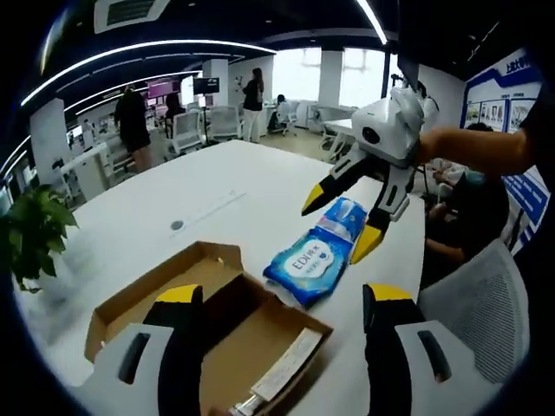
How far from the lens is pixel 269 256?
390 millimetres

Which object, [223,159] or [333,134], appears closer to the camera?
[223,159]

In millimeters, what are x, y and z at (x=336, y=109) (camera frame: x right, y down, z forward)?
(1324, -2422, 4005)

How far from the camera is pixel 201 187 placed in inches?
24.50

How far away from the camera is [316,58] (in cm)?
392.6

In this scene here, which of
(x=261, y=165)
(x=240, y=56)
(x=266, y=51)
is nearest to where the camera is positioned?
(x=261, y=165)

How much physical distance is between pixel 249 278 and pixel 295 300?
0.374ft

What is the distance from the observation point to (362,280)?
1.097 ft

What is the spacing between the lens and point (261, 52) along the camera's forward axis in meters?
4.432

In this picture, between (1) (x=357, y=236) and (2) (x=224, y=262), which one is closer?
(2) (x=224, y=262)

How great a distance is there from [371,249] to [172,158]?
2853 mm

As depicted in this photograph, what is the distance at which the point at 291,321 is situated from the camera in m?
0.238

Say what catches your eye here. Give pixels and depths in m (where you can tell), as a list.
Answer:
- box [204, 312]
- pack [314, 253]: 0.357 m

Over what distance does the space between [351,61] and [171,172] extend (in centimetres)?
516.6

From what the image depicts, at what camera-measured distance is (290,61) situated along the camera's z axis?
4.329 meters

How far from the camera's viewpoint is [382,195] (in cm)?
18.6

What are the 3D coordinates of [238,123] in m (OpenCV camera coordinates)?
(-0.756, -1.389, 2.791)

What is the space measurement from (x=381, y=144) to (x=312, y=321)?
0.228 m
